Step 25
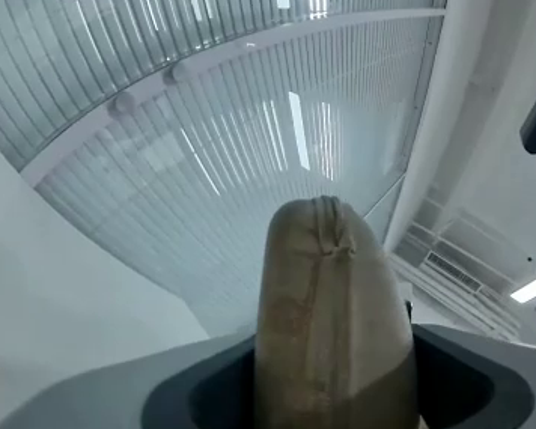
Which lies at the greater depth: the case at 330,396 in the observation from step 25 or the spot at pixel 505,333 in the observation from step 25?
spot at pixel 505,333 in the observation from step 25
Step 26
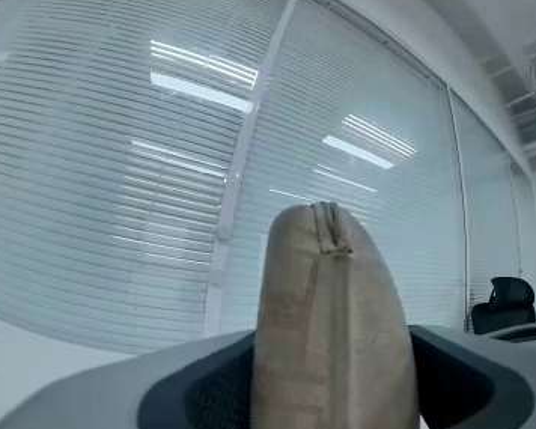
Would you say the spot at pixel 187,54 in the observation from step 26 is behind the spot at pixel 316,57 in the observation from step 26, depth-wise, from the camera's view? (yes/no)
No.
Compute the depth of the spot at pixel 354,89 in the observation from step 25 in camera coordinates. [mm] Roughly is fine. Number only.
684
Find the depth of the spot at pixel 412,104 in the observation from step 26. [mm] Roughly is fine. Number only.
930
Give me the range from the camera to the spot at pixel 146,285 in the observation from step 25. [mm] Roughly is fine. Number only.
530
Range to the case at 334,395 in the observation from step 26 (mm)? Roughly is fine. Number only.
50
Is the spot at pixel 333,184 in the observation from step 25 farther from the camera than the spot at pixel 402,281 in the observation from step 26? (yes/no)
Yes.
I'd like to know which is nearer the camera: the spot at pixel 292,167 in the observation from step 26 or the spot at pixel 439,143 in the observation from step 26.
spot at pixel 292,167 in the observation from step 26
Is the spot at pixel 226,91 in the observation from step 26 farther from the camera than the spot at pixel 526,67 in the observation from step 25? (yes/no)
No.
